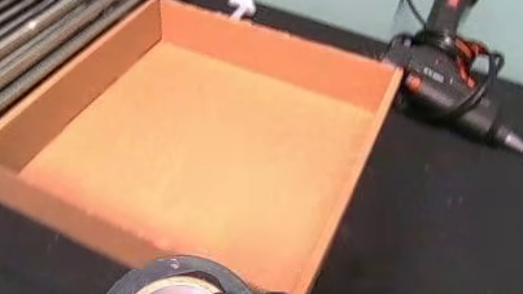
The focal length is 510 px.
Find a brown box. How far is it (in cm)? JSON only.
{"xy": [206, 135], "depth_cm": 35.0}
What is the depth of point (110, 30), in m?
0.38
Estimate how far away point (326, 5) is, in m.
0.46
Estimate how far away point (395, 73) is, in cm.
34.6
